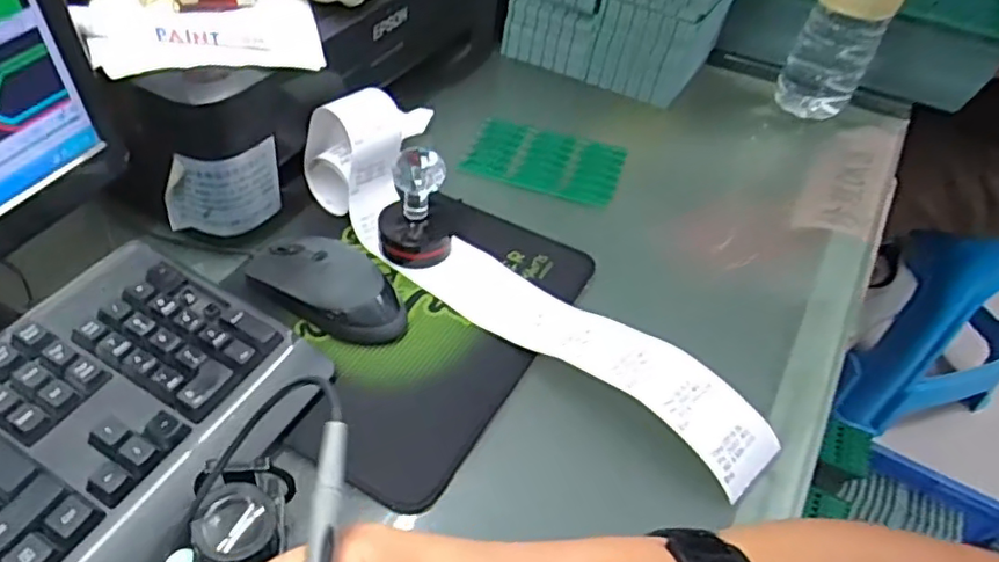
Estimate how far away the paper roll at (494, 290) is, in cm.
44.8
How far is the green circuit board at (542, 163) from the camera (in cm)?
58.0
